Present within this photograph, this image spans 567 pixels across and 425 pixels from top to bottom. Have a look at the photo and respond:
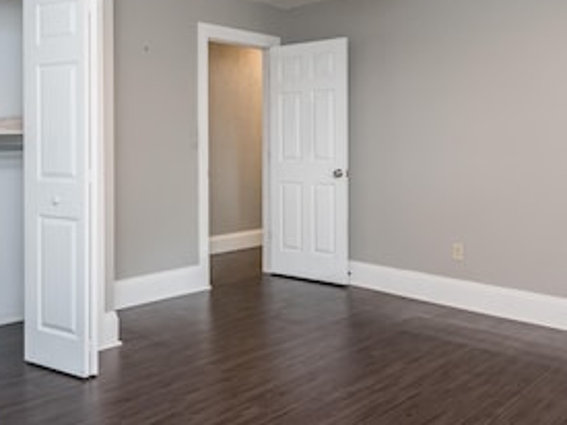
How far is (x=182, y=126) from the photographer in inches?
205

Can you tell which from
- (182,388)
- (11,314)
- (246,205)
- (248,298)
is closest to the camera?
(182,388)

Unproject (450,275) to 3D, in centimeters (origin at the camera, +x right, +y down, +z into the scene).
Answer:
(131, 48, 504)

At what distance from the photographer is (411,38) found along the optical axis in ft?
16.7

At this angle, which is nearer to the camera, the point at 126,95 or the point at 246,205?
the point at 126,95

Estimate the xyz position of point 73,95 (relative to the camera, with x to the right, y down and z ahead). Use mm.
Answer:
(-1184, -655, 3277)

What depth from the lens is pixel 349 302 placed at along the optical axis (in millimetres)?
5109

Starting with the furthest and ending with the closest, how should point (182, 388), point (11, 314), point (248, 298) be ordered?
point (248, 298), point (11, 314), point (182, 388)

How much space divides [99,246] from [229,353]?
106 cm

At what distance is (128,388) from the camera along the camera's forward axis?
331 centimetres

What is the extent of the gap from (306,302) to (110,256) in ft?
5.72

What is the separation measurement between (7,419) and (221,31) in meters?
3.69

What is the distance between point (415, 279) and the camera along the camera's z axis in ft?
17.2

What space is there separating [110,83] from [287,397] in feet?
7.19

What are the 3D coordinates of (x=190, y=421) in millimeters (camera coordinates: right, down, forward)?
(-446, 966, 2944)

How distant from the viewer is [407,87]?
5180 millimetres

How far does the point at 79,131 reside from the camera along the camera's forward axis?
3.28 metres

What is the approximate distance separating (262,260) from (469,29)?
306 cm

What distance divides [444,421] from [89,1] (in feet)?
9.17

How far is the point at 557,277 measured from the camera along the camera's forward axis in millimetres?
4482

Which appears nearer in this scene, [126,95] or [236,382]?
[236,382]

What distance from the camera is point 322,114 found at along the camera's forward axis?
5568mm

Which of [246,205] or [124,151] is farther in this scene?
[246,205]
